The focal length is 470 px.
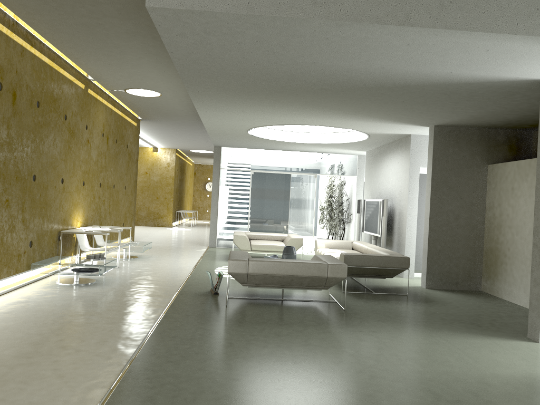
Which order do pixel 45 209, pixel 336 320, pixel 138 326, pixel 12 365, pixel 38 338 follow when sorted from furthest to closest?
pixel 45 209 → pixel 336 320 → pixel 138 326 → pixel 38 338 → pixel 12 365

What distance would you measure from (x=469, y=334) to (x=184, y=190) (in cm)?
1956

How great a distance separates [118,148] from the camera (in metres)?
10.5

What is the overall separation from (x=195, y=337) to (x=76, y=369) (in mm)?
1190

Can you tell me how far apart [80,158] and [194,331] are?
15.9 feet

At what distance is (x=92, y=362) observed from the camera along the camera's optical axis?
3.58m

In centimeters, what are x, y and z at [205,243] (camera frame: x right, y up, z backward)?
(-184, -118, -1333)

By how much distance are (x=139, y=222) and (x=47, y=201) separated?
12.8 m

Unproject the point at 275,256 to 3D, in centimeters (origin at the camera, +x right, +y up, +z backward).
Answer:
(10, -99, -861)

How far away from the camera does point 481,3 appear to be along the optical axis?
364 centimetres

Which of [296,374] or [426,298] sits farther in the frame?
[426,298]

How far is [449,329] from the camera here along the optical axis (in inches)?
202

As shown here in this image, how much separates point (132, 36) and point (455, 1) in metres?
3.98

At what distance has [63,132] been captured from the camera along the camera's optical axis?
23.8 ft

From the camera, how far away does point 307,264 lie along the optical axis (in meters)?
5.74

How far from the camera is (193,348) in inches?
158

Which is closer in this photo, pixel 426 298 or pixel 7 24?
pixel 7 24

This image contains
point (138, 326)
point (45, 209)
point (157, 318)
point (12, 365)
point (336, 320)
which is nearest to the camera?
point (12, 365)

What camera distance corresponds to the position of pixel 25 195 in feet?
20.0

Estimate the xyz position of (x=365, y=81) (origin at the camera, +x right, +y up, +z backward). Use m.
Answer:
(1.07, 1.36, -5.24)

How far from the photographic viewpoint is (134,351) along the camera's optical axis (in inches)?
153

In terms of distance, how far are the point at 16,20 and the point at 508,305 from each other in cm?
751

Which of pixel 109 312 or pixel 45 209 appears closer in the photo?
pixel 109 312
